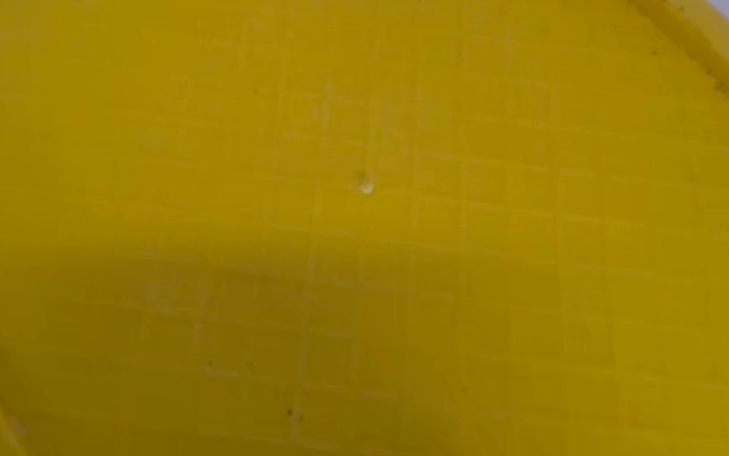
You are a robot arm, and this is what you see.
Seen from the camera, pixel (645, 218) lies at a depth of 132 millimetres.
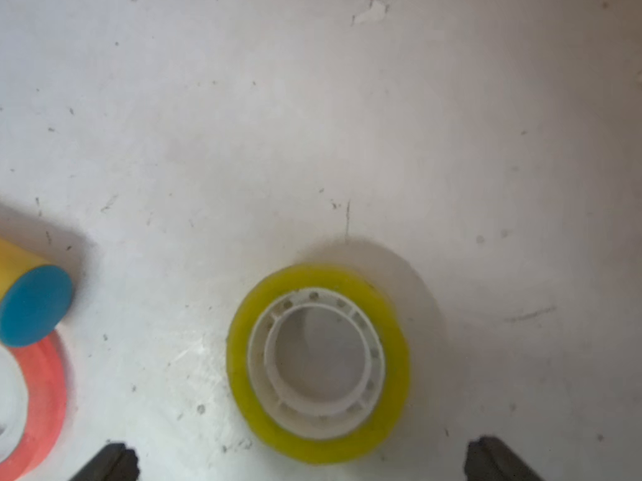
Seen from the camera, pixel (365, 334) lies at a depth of 114 millimetres.
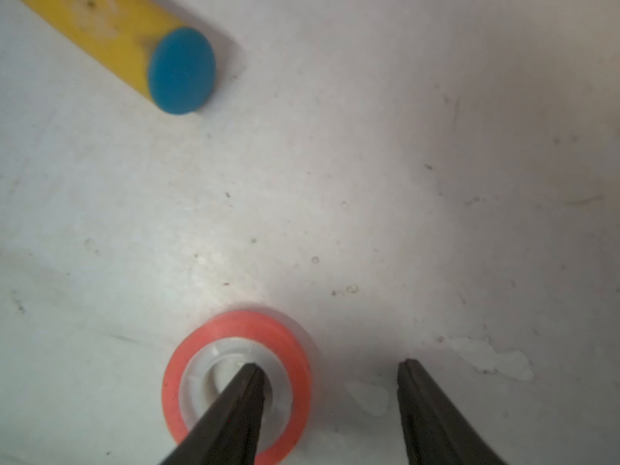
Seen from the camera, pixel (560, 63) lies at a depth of 87 millimetres.
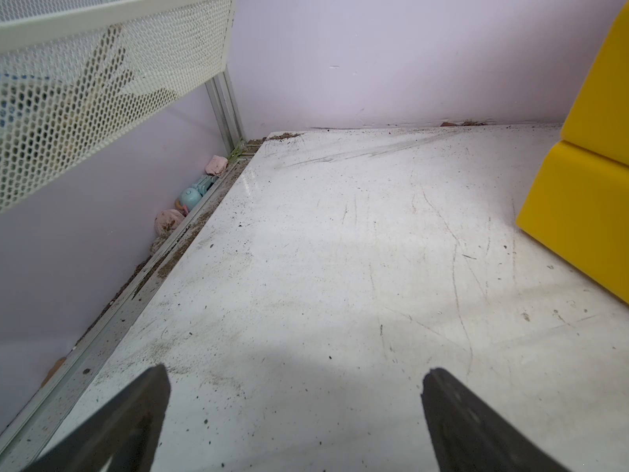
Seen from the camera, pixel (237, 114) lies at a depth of 463 millimetres.
